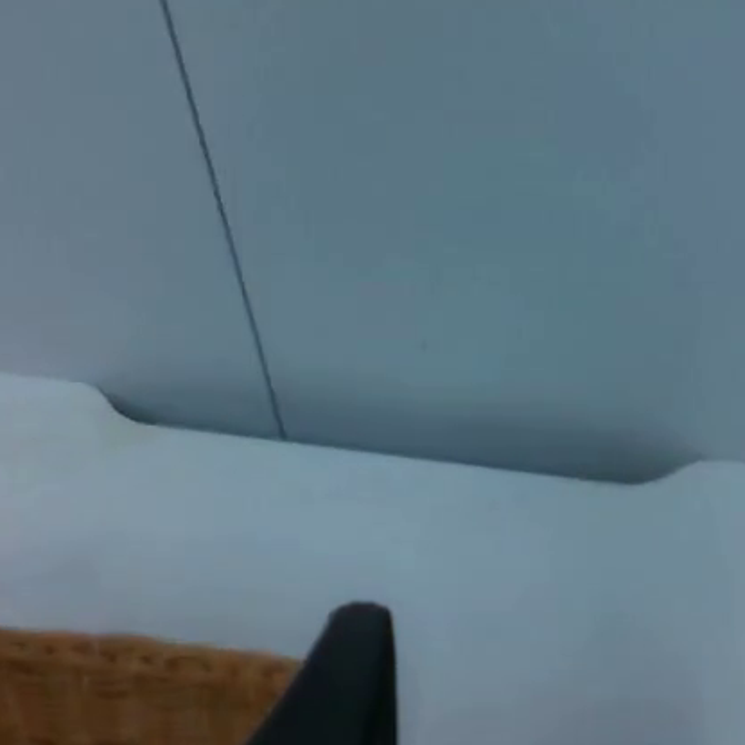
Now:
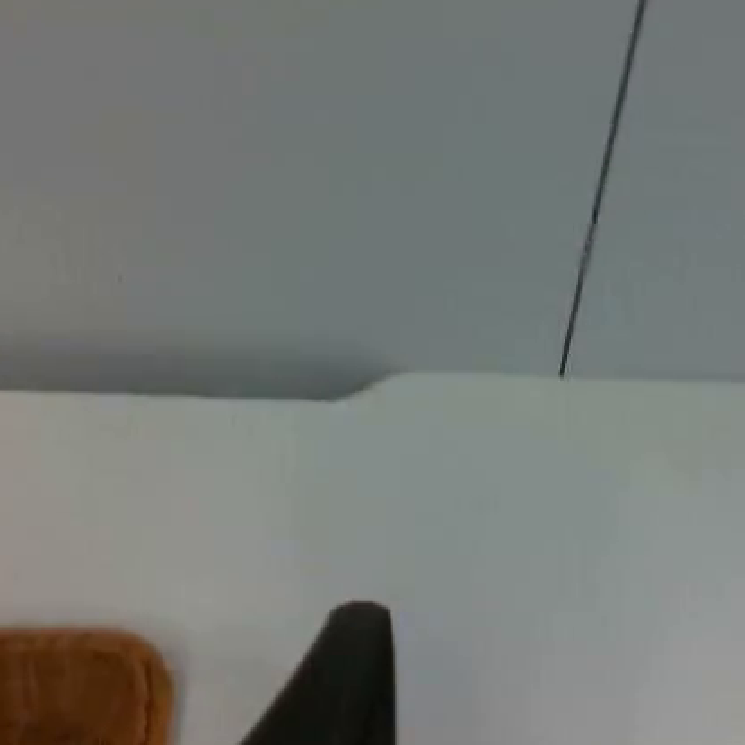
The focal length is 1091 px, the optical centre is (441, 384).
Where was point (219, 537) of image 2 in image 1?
[508, 628]
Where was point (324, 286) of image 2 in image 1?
[639, 366]
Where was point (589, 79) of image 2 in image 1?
out of view
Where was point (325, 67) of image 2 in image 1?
[684, 148]
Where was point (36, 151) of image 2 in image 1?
[363, 217]
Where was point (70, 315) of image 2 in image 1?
[372, 371]
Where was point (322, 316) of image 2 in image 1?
[631, 395]
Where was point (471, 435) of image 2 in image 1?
out of view
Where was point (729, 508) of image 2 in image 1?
out of view
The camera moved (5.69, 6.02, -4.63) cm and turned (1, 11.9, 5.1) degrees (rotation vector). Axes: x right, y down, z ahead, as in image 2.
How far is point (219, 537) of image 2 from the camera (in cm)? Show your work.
Match in image 1: (508, 628)
Lens distortion: small
With the camera's turn undone = (508, 628) rotated by (-1, -11.9, -5.1) degrees = (303, 653)
Shift in y = 653 - 537 = 116 px
Pixels from centre = 653 - 384 = 269 px
Depth = (focal length * move down - pixels from centre * move ahead) / shift = (1091 * 6.02 - 269 * (-4.63)) / 116 = (6567.82 - (-1245.47)) / 116 = 7813.29 / 116 = 67.4 cm
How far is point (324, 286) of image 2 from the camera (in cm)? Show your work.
Match in image 1: (639, 366)
Lens distortion: small
With the camera's turn undone = (639, 366) rotated by (-1, -11.9, -5.1) degrees = (409, 378)
Shift in y = 378 - 286 = 92 px
Pixels from centre = 378 - 384 = -6 px
Depth = (focal length * move down - pixels from centre * move ahead) / shift = (1091 * 6.02 - (-6) * (-4.63)) / 92 = (6567.82 - 27.78) / 92 = 6540.04 / 92 = 71.1 cm
